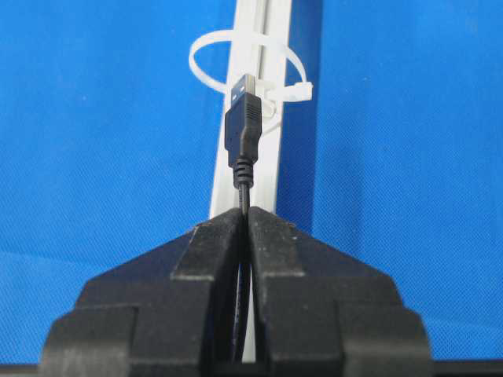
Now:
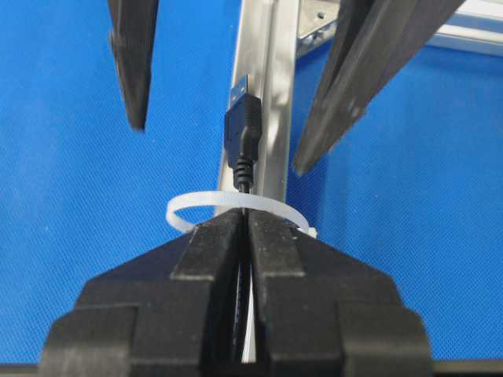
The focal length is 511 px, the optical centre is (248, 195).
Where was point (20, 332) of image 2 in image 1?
[65, 179]
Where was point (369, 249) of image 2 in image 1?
[358, 122]
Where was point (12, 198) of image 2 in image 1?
[54, 76]
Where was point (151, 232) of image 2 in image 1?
[172, 105]
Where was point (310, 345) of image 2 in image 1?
on the gripper
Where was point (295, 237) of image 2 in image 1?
on the gripper
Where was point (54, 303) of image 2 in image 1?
[93, 158]
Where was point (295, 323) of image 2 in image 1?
on the gripper
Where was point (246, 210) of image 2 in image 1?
on the gripper
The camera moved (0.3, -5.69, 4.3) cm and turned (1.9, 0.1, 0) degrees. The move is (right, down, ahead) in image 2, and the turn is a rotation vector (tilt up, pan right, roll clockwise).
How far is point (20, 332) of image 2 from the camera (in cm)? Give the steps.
In image 1: (65, 179)
Lens distortion: small
Corrected for the turn = (65, 179) rotated by (-1.9, -0.1, 0) degrees = (64, 196)
Parallax in y = 196 - 332 = -136 px
Pixels from centre = 196 - 195 = 1 px
Depth = (focal length · move down - pixels from centre · move ahead) / parallax = (511 · (-5.69) - 1 · 4.3) / (-136) = (-2907.59 - 4.3) / (-136) = -2911.89 / (-136) = 21.4 cm
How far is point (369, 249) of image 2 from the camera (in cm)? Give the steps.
In image 1: (358, 122)
Lens distortion: small
Corrected for the turn = (358, 122) rotated by (-1.9, -0.1, 0) degrees = (357, 139)
Parallax in y = 139 - 249 = -110 px
Pixels from centre = 139 - 195 = -56 px
Depth = (focal length · move down - pixels from centre · move ahead) / parallax = (511 · (-5.69) - (-56) · 4.3) / (-110) = (-2907.59 - (-240.8)) / (-110) = -2666.79 / (-110) = 24.2 cm
